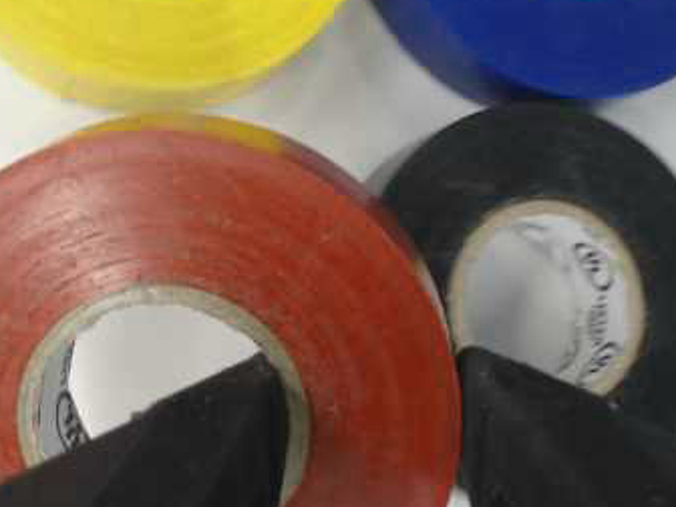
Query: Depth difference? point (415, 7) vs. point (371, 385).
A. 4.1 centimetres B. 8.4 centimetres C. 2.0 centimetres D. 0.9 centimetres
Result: B
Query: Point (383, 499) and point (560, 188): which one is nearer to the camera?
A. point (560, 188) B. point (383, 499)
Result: B
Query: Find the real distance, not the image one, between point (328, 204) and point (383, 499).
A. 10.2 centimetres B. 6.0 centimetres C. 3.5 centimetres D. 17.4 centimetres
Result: C
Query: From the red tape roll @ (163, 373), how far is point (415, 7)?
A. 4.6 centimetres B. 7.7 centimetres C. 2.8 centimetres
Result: B
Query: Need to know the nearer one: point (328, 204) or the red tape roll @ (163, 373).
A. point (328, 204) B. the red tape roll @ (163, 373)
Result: A
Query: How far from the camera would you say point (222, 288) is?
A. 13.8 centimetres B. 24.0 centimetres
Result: A
